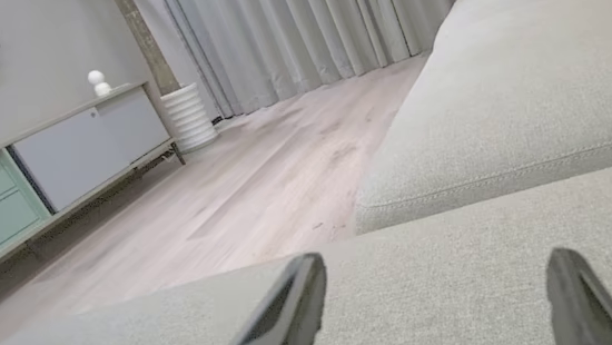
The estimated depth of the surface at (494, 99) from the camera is 73.1 centimetres.
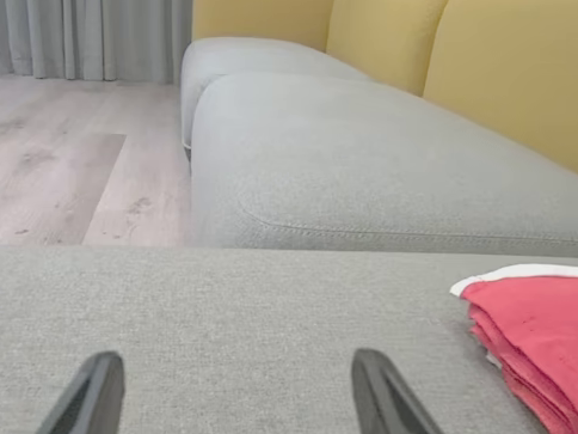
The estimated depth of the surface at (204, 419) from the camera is 23.9 centimetres.
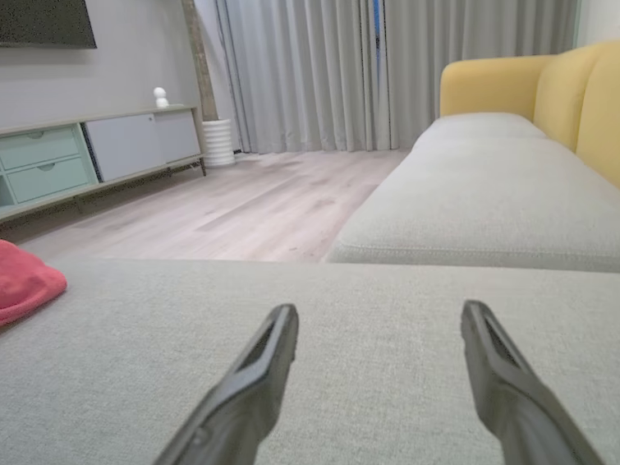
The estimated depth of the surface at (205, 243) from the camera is 180.0 centimetres.
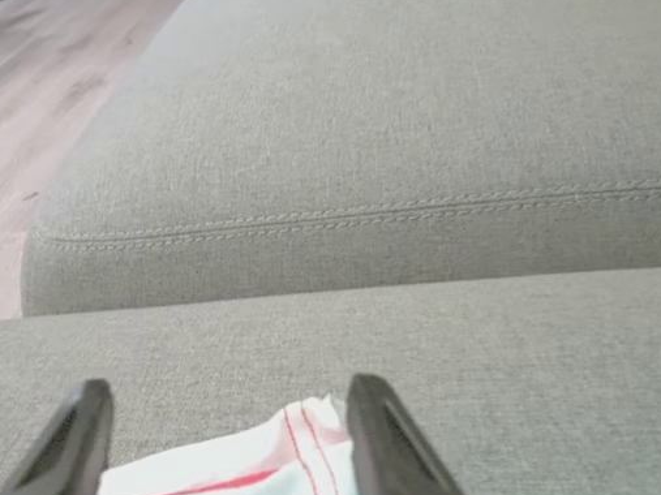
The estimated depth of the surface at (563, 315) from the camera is 23.1 centimetres.
